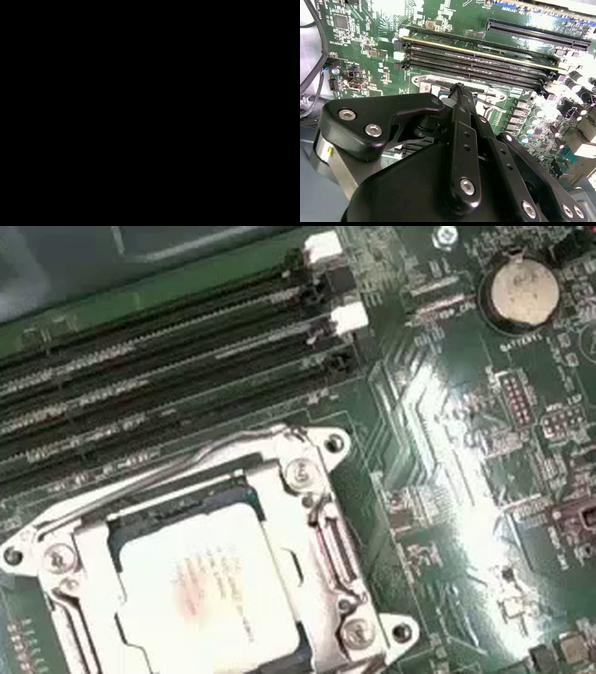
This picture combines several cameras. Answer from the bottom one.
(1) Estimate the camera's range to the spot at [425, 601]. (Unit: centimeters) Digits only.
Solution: 21
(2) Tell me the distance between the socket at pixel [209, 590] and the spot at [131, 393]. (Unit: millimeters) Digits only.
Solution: 59
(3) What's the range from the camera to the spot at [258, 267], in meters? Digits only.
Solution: 0.21
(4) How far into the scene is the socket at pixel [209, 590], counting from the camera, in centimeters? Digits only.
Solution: 20
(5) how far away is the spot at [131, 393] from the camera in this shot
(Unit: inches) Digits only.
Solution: 8
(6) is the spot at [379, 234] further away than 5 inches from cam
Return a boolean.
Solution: true
